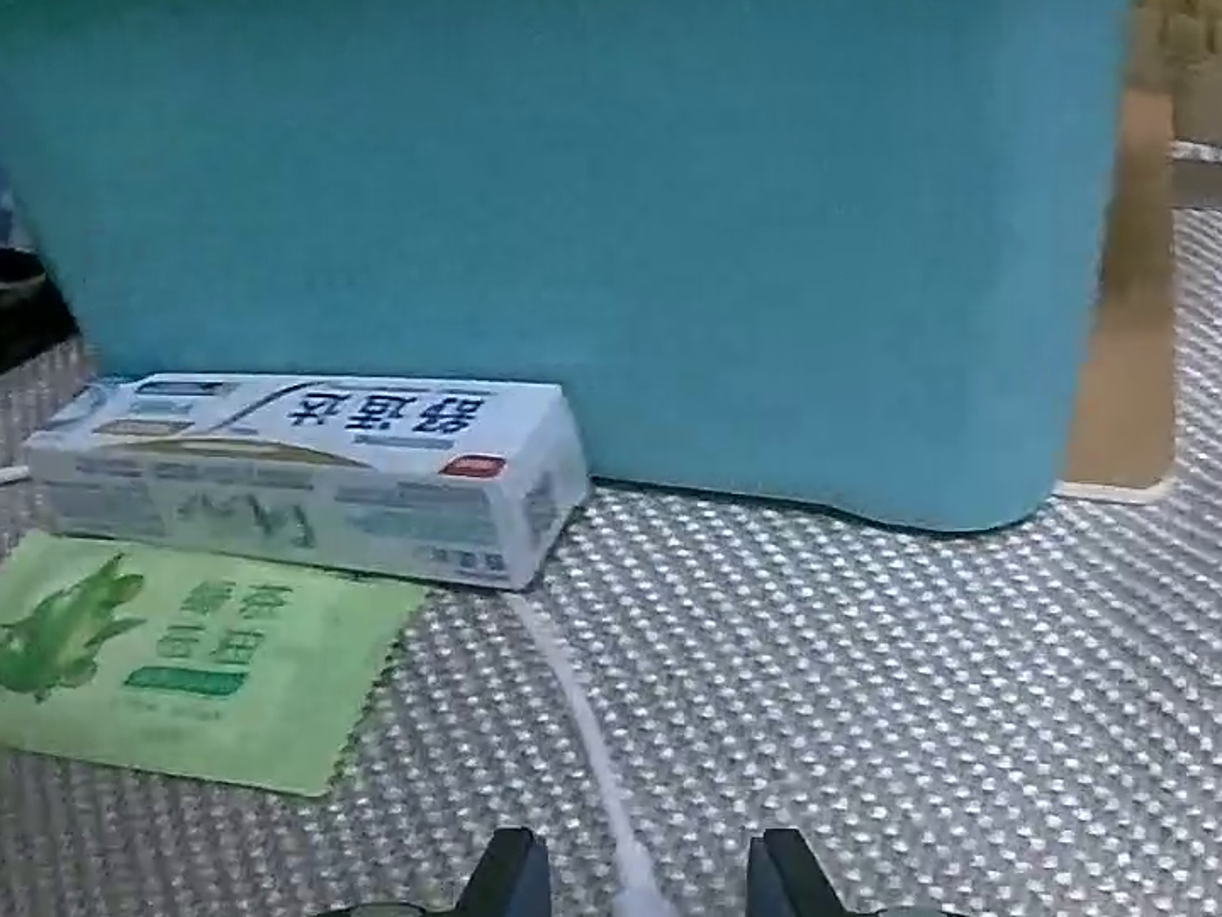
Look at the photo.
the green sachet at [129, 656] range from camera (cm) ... 22.8
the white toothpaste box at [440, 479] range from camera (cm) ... 21.1
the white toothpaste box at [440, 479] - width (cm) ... 3.6
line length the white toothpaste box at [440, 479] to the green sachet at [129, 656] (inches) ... 2.9
